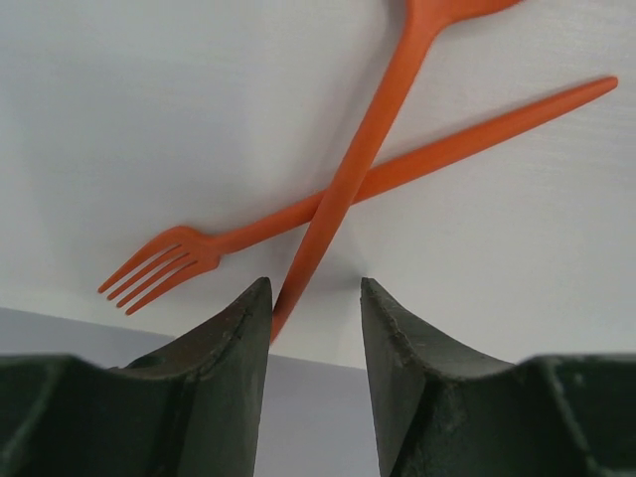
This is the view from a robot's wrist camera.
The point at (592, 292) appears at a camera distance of 14.6 centimeters.
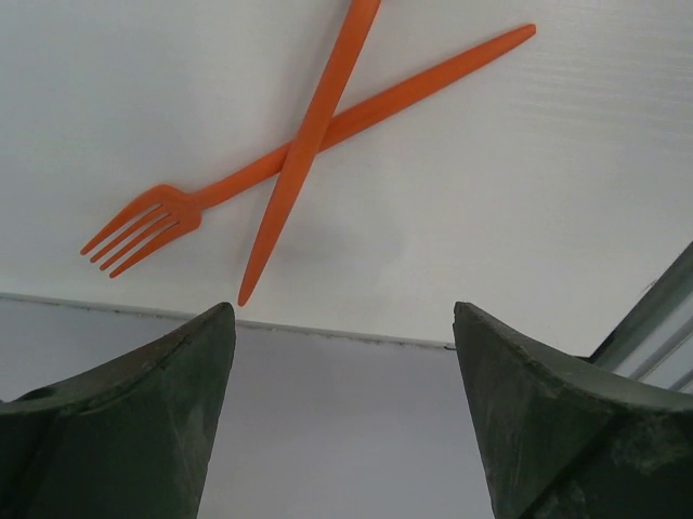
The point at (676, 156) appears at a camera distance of 15.1 centimeters.
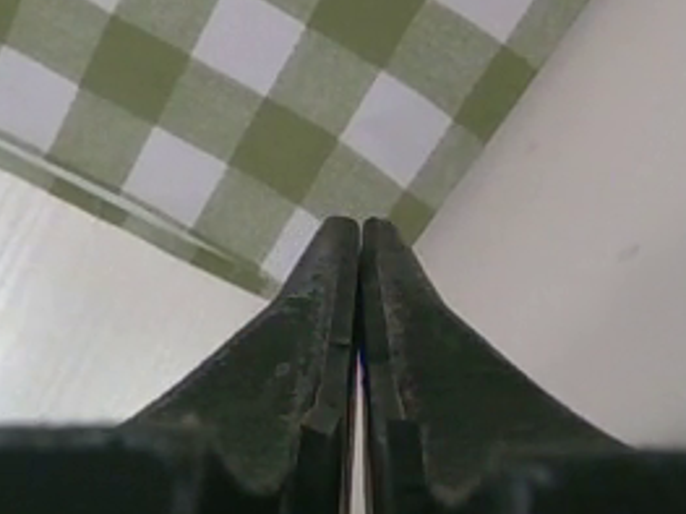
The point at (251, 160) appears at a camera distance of 29.7 centimeters.
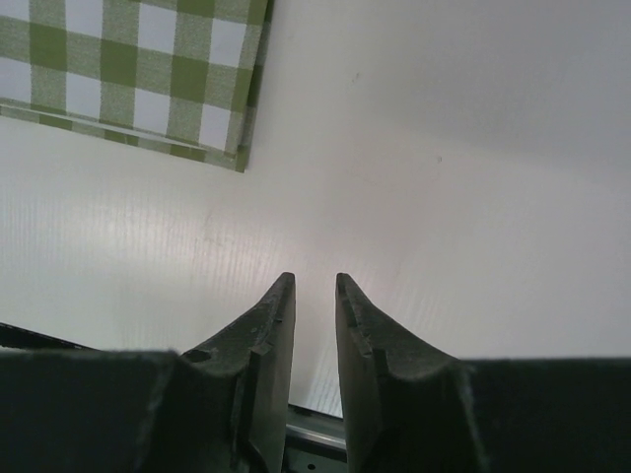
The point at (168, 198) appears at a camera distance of 27.1 centimeters.
